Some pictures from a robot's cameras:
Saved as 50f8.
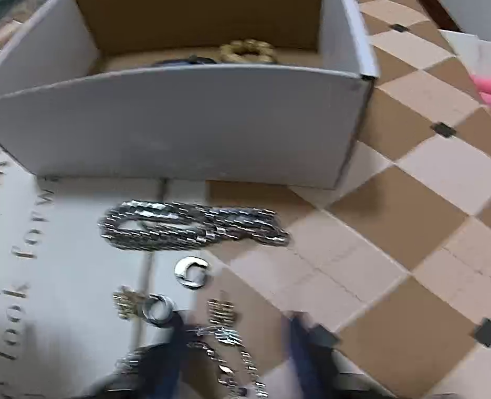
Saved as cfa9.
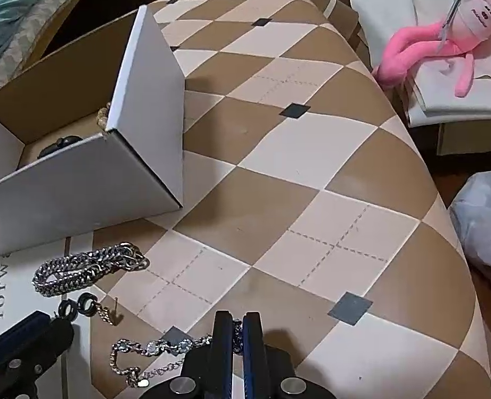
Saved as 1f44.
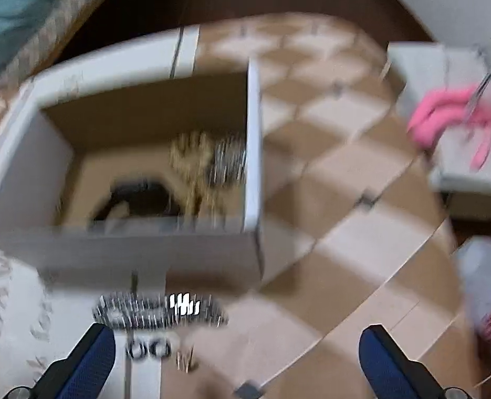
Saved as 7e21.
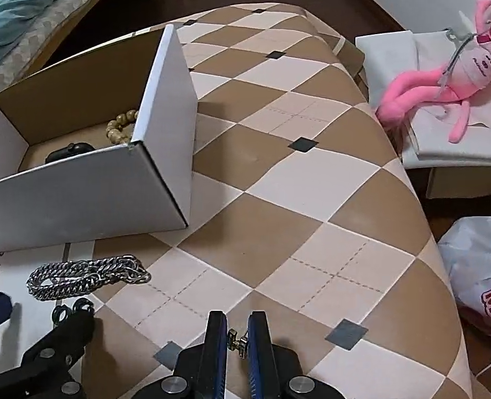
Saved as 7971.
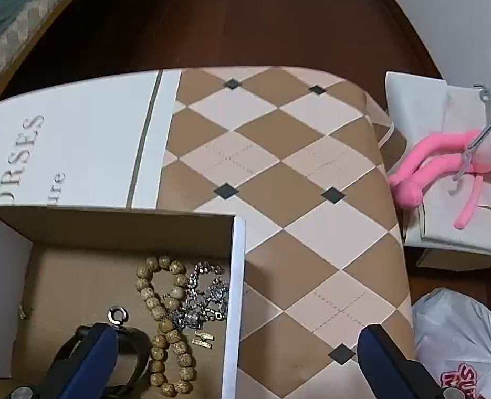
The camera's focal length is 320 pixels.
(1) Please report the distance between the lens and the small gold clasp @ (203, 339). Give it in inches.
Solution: Around 7.8 inches.
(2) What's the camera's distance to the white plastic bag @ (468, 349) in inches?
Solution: That's 17.8 inches.
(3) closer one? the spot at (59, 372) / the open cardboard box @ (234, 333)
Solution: The spot at (59, 372) sits closer.
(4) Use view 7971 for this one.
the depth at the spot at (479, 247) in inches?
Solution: Around 19.5 inches.
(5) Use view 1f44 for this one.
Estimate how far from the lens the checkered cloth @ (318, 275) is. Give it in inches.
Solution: The camera is 7.6 inches from the checkered cloth @ (318, 275).
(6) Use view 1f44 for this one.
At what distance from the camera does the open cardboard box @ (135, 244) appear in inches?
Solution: Maybe 6.2 inches.
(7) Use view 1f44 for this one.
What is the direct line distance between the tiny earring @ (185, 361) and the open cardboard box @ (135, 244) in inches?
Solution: The distance is about 3.1 inches.
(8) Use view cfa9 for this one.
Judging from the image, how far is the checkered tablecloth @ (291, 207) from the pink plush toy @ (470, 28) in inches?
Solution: 25.2 inches
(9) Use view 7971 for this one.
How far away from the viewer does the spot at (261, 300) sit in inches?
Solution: The camera is 8.4 inches from the spot at (261, 300).
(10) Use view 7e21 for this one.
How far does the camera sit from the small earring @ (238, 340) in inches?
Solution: Somewhere near 5.6 inches.
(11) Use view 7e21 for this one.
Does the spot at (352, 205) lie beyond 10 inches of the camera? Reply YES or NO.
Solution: NO
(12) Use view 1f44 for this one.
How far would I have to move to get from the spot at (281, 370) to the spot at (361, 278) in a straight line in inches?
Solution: Looks like 2.9 inches.
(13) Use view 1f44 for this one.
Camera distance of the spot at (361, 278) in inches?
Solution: Around 7.4 inches.
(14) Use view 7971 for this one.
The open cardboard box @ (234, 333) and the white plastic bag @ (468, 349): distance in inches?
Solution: Straight line: 22.4 inches.
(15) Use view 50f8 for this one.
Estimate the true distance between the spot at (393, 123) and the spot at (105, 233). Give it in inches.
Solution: Roughly 6.7 inches in a straight line.
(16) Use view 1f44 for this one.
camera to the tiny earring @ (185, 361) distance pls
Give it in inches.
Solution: Roughly 6.8 inches from the viewpoint.
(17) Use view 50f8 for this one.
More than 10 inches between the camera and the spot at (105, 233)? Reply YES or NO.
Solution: NO
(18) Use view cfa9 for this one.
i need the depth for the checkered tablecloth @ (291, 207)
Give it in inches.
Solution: Close to 6.4 inches.
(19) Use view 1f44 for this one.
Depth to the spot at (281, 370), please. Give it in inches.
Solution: 6.5 inches, roughly.
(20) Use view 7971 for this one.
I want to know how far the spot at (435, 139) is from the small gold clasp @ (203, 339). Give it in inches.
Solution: The distance is about 23.8 inches.
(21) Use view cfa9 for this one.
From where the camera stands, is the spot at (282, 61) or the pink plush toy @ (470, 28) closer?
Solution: Going with the spot at (282, 61).
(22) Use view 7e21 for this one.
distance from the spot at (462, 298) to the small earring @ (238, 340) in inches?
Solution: That's roughly 19.6 inches.
